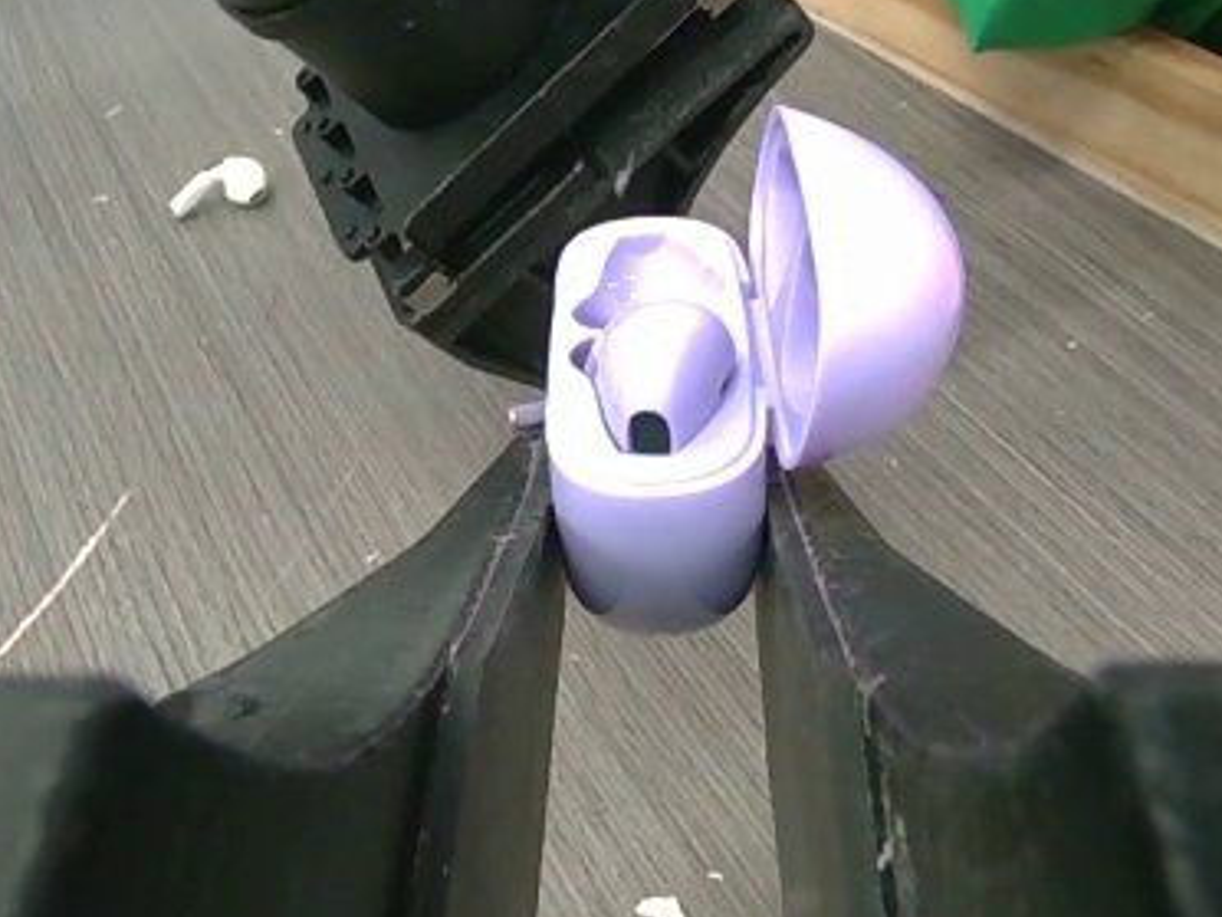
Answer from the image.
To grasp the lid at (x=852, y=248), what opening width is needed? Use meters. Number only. 0.019
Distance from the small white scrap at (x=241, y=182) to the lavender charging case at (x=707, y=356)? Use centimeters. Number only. 35.5
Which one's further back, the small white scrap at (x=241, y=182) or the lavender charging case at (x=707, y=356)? small white scrap
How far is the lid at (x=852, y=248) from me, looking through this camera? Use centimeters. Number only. 11.4
